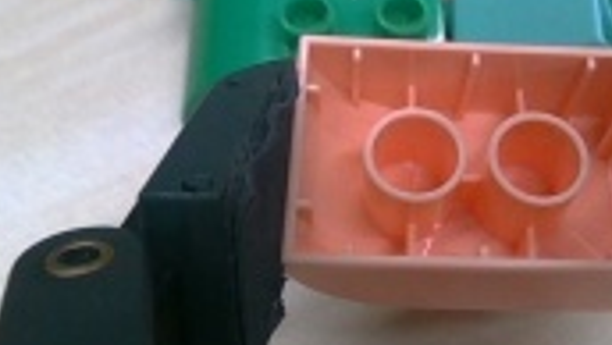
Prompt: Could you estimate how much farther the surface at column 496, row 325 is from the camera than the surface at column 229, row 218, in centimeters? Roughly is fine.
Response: approx. 6 cm

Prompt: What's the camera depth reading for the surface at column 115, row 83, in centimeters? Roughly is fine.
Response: approx. 15 cm

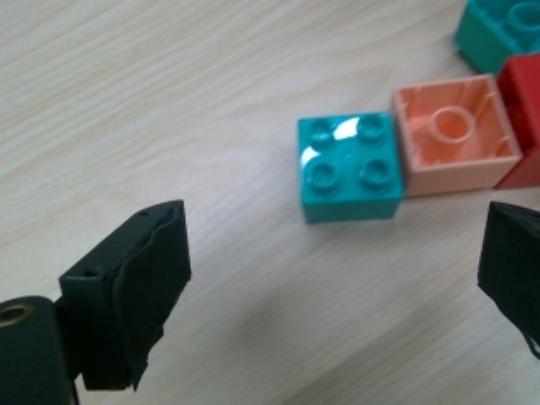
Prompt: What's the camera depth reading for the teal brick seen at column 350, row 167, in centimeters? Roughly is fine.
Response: approx. 11 cm

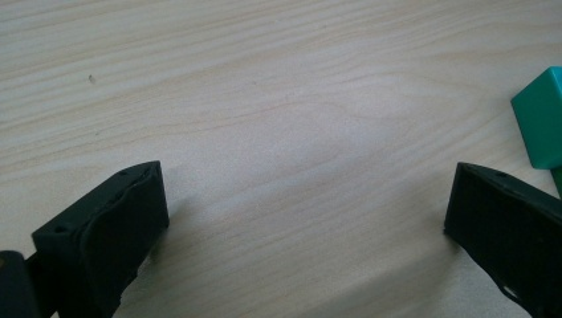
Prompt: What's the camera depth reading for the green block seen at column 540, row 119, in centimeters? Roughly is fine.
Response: approx. 10 cm

